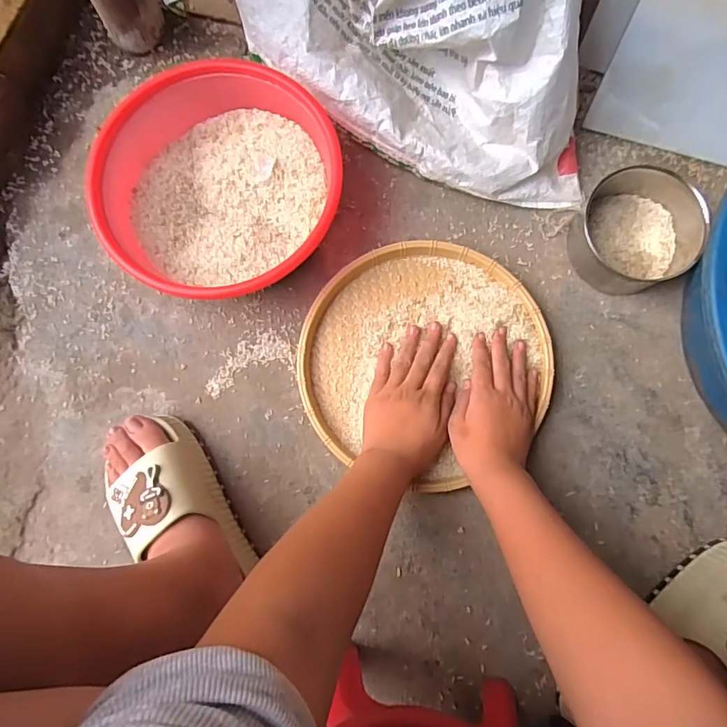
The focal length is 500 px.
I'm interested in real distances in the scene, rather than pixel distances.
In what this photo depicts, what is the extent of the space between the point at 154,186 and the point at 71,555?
0.418m

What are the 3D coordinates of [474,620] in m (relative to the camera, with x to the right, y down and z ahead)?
(0.116, 0.268, 0.523)

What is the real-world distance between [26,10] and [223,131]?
267 millimetres

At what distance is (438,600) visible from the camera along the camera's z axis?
52.8 centimetres

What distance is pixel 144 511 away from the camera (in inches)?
17.99

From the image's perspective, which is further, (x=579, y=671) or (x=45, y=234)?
(x=45, y=234)

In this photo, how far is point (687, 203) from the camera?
0.544 meters

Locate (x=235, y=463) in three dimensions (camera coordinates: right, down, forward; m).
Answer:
(-0.142, 0.111, 0.556)

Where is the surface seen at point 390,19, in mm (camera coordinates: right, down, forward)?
(27, -345, 502)

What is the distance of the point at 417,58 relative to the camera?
567 mm

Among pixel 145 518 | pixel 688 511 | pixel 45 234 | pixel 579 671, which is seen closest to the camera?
pixel 579 671

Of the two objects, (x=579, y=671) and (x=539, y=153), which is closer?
(x=579, y=671)

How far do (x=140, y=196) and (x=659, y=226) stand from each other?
58.5cm

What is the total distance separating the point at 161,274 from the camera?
1.799 feet

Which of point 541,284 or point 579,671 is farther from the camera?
point 541,284

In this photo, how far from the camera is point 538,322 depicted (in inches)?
21.60

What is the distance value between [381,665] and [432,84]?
0.634m

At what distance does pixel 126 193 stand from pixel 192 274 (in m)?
0.122

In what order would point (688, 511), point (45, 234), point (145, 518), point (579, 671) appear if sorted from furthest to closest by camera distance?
point (45, 234)
point (688, 511)
point (145, 518)
point (579, 671)

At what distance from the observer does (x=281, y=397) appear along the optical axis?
1.867 feet

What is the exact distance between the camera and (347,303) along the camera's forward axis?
0.575 m

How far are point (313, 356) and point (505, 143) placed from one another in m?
0.314

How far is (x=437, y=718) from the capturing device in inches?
16.34
